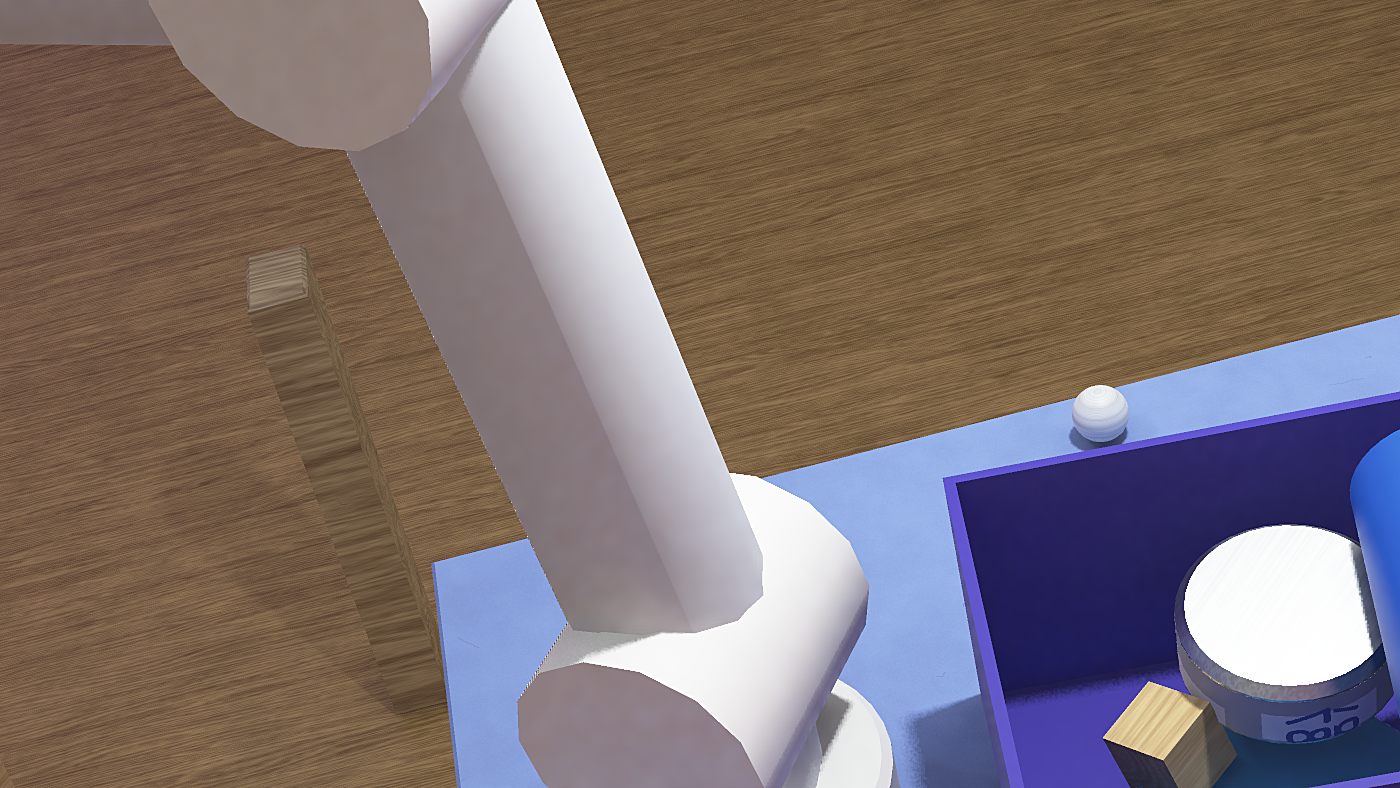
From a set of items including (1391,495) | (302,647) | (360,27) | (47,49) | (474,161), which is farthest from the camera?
(47,49)

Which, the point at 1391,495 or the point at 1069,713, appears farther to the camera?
the point at 1069,713

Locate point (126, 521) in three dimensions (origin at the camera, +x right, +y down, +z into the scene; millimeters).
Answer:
(-656, 146, 2878)

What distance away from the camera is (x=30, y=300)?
3307mm

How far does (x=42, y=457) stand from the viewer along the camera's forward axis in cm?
301.3

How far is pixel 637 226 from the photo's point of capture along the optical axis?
10.380 ft

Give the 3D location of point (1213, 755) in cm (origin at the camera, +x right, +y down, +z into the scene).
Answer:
(19.5, 13.7, 95.6)

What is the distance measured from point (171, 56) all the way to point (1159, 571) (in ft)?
9.811

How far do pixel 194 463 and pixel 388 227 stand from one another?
2.158 m

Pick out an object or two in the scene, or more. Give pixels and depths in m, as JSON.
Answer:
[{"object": "ball", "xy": [1100, 413], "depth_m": 1.169}, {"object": "can", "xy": [1283, 635], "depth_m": 0.940}]

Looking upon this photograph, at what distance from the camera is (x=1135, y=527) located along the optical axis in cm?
101.4

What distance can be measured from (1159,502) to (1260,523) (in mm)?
45

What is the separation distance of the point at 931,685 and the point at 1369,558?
22.8 cm

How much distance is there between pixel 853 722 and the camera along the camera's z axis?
1021mm

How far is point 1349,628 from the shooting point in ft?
3.071

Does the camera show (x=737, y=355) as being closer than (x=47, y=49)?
Yes

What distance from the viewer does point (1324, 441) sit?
3.260 feet

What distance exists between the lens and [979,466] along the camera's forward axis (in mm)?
1189
